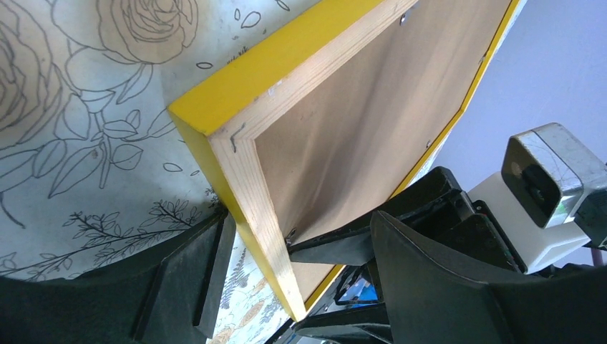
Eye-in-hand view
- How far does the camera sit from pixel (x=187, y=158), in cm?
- 11.1 cm
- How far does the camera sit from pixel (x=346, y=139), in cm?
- 20.9 cm
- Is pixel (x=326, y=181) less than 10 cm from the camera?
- no
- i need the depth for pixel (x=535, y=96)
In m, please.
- 0.625 m
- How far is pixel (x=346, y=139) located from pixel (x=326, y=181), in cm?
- 3.3 cm
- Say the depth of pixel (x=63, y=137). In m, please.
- 0.075 m
